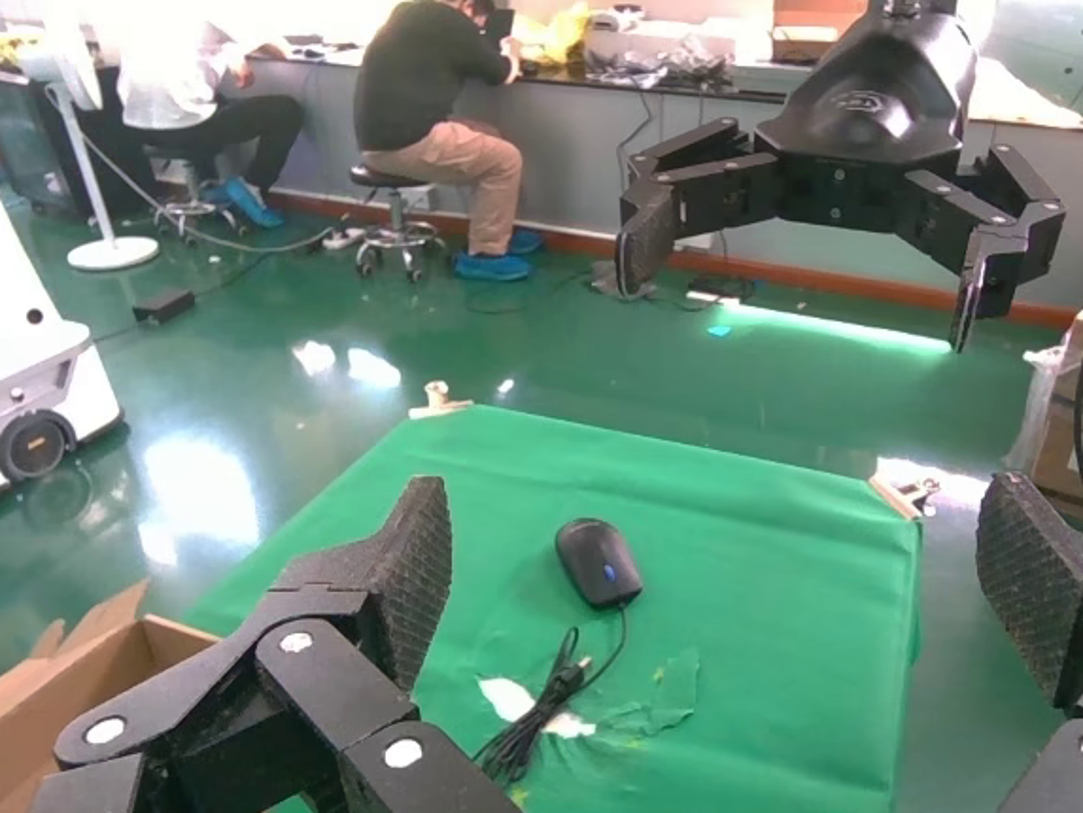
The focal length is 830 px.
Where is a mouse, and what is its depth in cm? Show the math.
Pixel: (594, 551)
Edge pixels: (572, 576), (628, 548)
Span in the image = √((628 − 572)² + (576 − 548)²) = 63 px
Actual span ≈ 5.5 cm
Depth = focal length × actual span / span in the image = 830 × 5.5 / 63 = 72.5 cm
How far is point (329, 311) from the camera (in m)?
3.119
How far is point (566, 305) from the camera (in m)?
3.201
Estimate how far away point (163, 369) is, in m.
2.696
